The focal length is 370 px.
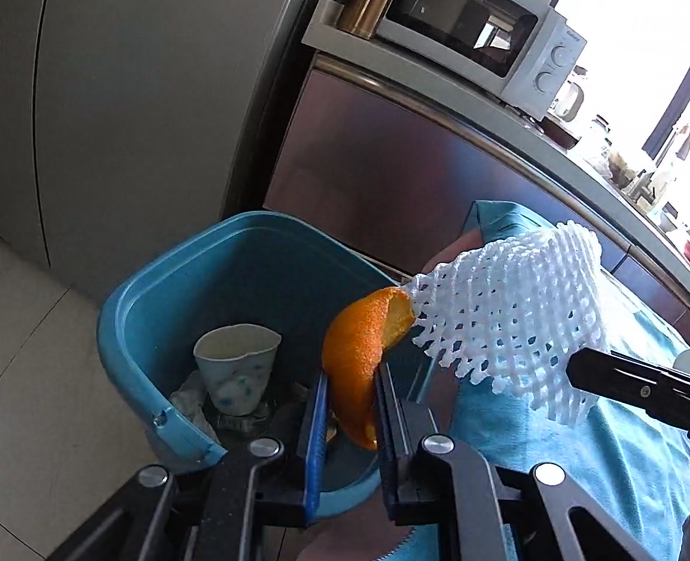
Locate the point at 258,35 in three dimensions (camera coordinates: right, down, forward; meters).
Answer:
(-0.120, -0.338, 0.414)

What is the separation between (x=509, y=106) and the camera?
696 millimetres

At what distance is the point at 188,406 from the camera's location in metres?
0.325

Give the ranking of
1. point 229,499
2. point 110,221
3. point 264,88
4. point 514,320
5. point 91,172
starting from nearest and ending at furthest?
point 229,499 → point 514,320 → point 264,88 → point 91,172 → point 110,221

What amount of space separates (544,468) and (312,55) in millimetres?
629

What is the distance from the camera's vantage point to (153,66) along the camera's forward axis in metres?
0.448

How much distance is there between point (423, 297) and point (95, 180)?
710 mm

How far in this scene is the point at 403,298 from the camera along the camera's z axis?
152 millimetres

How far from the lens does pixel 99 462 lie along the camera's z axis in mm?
583

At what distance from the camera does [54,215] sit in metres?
0.665

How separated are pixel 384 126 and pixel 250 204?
0.310 meters

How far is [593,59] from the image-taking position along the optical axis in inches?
34.75

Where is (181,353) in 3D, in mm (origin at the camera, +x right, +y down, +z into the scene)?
(-148, 66, 304)

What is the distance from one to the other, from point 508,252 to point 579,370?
75 millimetres

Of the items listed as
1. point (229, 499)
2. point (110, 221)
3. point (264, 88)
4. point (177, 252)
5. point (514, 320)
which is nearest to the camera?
point (229, 499)

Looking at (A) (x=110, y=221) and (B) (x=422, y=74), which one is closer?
(B) (x=422, y=74)

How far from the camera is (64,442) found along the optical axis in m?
0.569

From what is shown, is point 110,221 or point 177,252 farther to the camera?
point 110,221

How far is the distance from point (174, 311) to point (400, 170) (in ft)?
1.530

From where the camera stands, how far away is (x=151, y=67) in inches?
17.71

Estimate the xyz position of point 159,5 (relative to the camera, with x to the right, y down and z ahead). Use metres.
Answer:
(-0.281, -0.416, 0.382)

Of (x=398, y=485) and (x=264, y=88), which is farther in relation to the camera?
(x=264, y=88)

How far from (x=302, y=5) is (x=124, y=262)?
0.636 m
